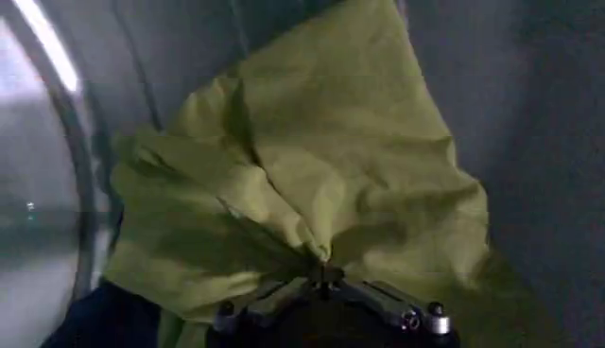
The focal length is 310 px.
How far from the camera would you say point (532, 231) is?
8.75 inches

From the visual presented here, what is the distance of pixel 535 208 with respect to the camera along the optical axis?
0.222 meters

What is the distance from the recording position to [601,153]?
0.689 feet

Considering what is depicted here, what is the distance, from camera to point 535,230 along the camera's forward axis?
0.727 ft

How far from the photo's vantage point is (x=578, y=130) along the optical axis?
21.3cm

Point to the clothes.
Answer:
(312, 161)

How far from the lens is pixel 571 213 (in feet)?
0.705
